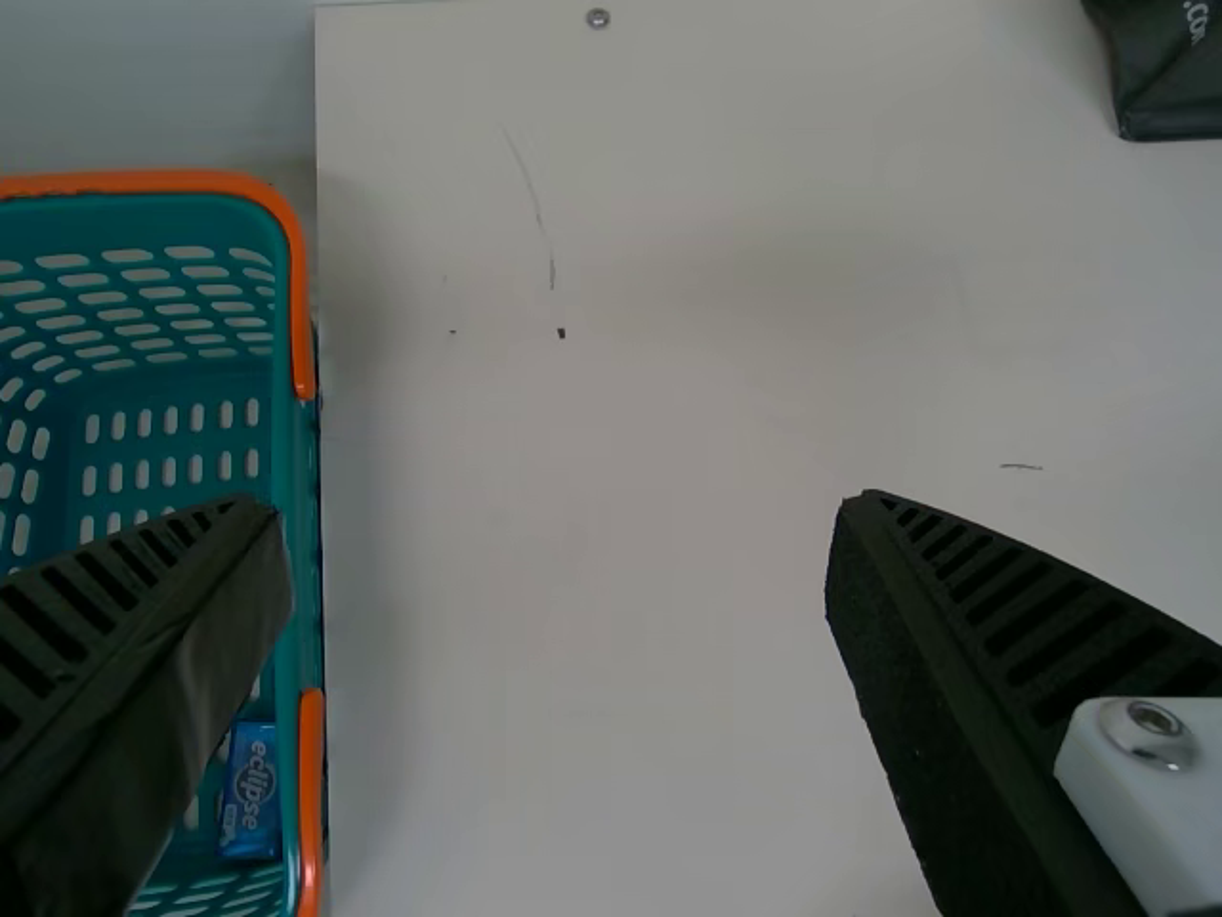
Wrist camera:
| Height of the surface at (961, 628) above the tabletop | 290 millimetres |
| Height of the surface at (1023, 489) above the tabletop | 0 millimetres |
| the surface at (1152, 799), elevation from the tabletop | 312 millimetres |
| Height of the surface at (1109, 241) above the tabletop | 0 millimetres |
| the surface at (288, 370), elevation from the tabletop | 65 millimetres |
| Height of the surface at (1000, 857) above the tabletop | 301 millimetres |
